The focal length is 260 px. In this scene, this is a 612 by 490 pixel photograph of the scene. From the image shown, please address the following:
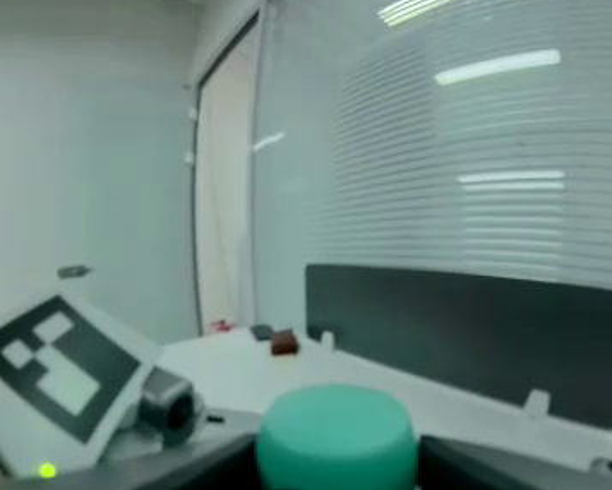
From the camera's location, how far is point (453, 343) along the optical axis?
43.2cm

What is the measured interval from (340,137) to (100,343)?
0.771 meters

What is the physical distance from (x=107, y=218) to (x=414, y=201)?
1818mm

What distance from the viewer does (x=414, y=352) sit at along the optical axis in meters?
0.496

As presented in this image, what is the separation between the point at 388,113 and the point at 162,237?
1658mm

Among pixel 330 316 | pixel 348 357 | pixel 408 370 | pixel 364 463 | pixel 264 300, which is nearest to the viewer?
pixel 364 463

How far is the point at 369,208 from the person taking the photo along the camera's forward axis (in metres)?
0.659

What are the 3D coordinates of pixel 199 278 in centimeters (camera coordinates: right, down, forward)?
(-80.4, 22.8, 189.8)

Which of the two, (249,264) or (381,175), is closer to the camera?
(381,175)

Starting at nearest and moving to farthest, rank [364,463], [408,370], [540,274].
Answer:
[364,463], [540,274], [408,370]

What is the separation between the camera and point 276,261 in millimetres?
970

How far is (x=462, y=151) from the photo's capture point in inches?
19.14

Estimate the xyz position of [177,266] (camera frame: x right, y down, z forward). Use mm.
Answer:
(-926, 124, 1798)

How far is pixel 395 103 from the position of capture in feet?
2.021

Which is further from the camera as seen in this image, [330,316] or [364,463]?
[330,316]

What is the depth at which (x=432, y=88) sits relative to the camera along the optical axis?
540 mm

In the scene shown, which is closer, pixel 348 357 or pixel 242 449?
pixel 242 449

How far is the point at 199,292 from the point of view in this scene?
188.8cm

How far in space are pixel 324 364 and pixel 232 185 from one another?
1.966 m

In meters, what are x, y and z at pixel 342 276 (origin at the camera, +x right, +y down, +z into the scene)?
(0.094, 0.081, 0.667)

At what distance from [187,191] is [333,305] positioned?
5.327 ft

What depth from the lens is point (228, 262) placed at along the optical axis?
2.307 metres

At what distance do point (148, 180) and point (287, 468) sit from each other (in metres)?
2.043
